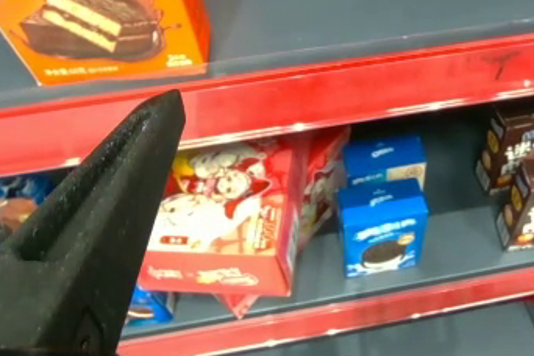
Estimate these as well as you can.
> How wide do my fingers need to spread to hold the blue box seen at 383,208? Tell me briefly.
Side to side, the width of the blue box seen at 383,208 is about 9.8 centimetres.
